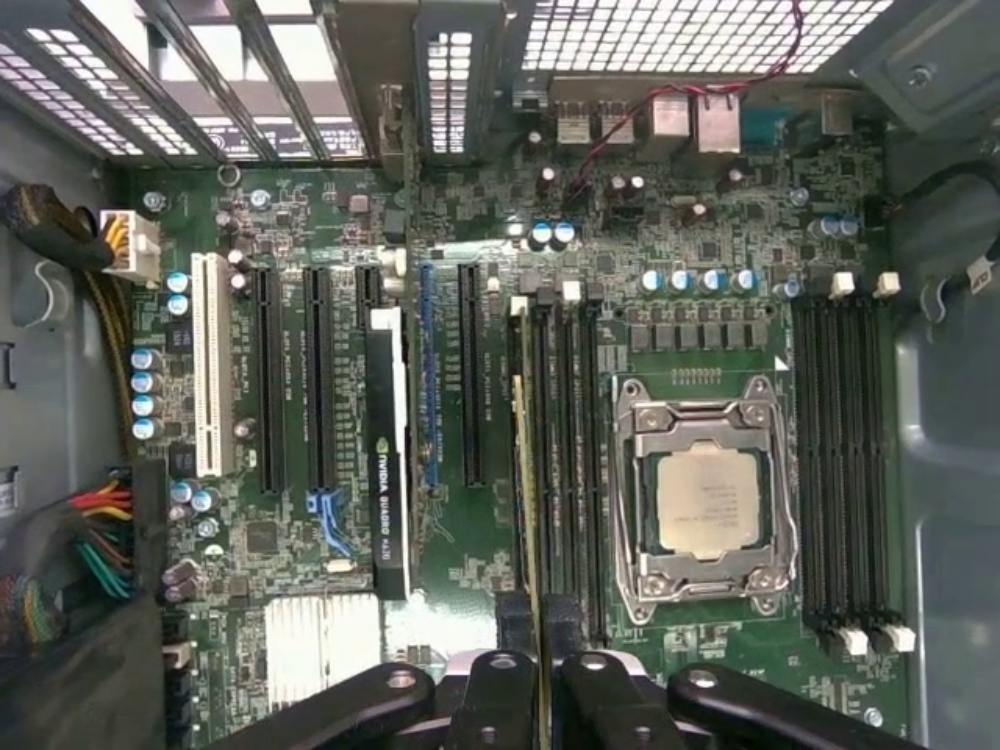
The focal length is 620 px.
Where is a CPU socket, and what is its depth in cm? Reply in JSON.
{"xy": [703, 497], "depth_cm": 25.6}
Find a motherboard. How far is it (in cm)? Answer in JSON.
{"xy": [311, 625], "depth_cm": 24.1}
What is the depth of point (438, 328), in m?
0.256
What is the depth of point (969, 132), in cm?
22.0
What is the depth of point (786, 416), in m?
0.268
